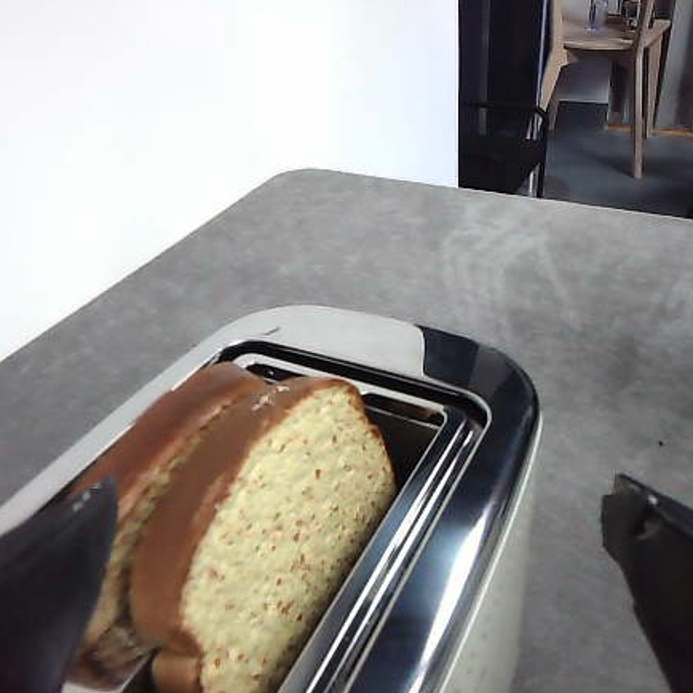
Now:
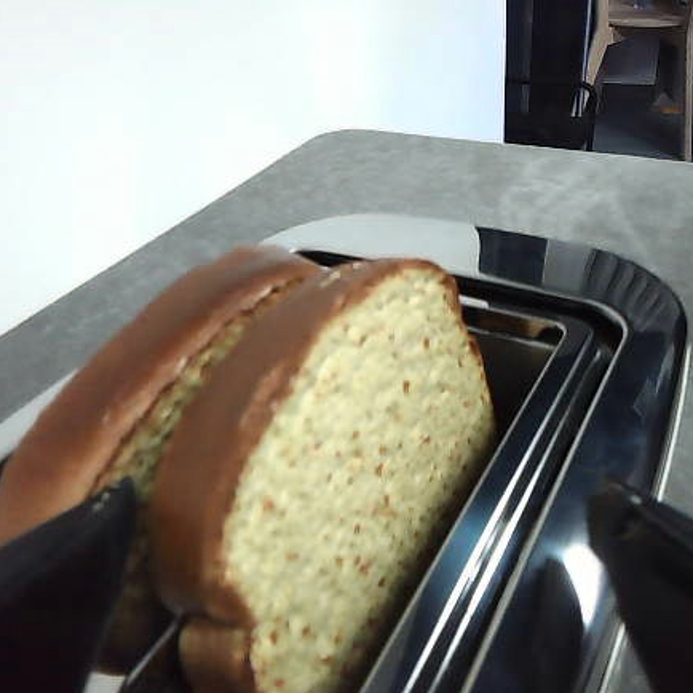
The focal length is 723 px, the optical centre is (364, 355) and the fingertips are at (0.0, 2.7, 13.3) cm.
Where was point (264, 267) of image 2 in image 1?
[217, 388]
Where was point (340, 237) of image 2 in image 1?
[281, 326]
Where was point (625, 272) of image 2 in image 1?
[498, 366]
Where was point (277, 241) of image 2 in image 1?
[230, 332]
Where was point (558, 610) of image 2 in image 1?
[425, 618]
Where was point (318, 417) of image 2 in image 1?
[249, 507]
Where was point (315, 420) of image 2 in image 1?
[247, 510]
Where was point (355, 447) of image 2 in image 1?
[277, 524]
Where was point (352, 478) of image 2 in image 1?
[275, 546]
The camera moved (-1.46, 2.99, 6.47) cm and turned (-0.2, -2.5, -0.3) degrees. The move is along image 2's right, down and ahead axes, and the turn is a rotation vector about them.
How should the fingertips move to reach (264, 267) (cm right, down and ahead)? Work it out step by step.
In image 1: (217, 388)
Lens distortion: small
Without the rotation = (217, 388) rotated by (0.2, 2.5, 0.3) degrees = (249, 385)
Shift in y = 385 − 267 = 118 px
Pixels from centre = 385 − 355 = 30 px
Depth = (focal length × move down − pixels from centre × move ahead) / shift = (723 × 2.99 − 30 × 6.47) / 118 = (2161.77 − 194.1) / 118 = 1967.67 / 118 = 16.7 cm
Right of the camera = (x − centre x) × depth / focal length = (264 − 364) × 16.7 / 723 = -2.3 cm
Down from the camera = (y − centre y) × depth / focal length = (267 − 355) × 16.7 / 723 = -2.0 cm
Offset = (right, down, depth) − fingertips = (-2.3, -2.0, 16.7) − (0.0, 2.7, 13.3) = (-2.3, -4.7, 3.4) cm
If I closed now, would that point be between the fingertips? no
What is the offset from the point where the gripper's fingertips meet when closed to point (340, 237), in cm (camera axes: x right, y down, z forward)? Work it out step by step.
In image 1: (281, 326)
Lens distortion: small
Without the rotation = (281, 326) rotated by (0.2, 2.5, 0.3) degrees = (313, 323)
Shift in y = 323 − 237 = 86 px
Pixels from centre = 323 − 355 = -32 px
Depth = (focal length × move down − pixels from centre × move ahead) / shift = (723 × 2.99 − (-32) × 6.47) / 86 = (2161.77 − (-207.04)) / 86 = 2368.81 / 86 = 27.5 cm
Right of the camera = (x − centre x) × depth / focal length = (340 − 364) × 27.5 / 723 = -0.9 cm
Down from the camera = (y − centre y) × depth / focal length = (237 − 355) × 27.5 / 723 = -4.5 cm
Offset = (right, down, depth) − fingertips = (-0.9, -4.5, 27.5) − (0.0, 2.7, 13.3) = (-0.9, -7.2, 14.2) cm
If I closed now, would that point be between the fingertips? no
